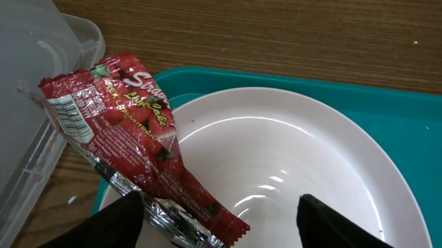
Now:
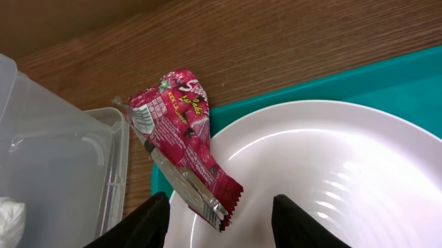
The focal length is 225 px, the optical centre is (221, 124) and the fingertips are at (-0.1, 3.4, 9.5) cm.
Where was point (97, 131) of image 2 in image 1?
[62, 41]
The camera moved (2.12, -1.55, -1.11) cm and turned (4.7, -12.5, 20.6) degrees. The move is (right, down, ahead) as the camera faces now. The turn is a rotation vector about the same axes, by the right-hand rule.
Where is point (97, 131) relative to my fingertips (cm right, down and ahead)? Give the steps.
Match in image 1: (62, 41)
Lens distortion: small
Without the rotation = (62, 41) rotated by (-4.7, 12.5, -20.6) degrees = (115, 114)
Shift in x = 115 - 97 = 18 px
Pixels from centre = 115 - 221 = -106 px
Depth = (focal length * move right - pixels from centre * move ahead) / shift = (225 * 2.12 - (-106) * (-1.11)) / 18 = (477 - 117.66) / 18 = 359.34 / 18 = 20.0 cm
Right of the camera ≈ -11.2 cm
Down from the camera ≈ 0.7 cm
From the fingertips = (right, down, depth) - fingertips = (-11.2, 0.7, 20.0) - (-0.1, 3.4, 9.5) = (-11.1, -2.7, 10.5) cm
If I closed now, would that point be between the fingertips? no
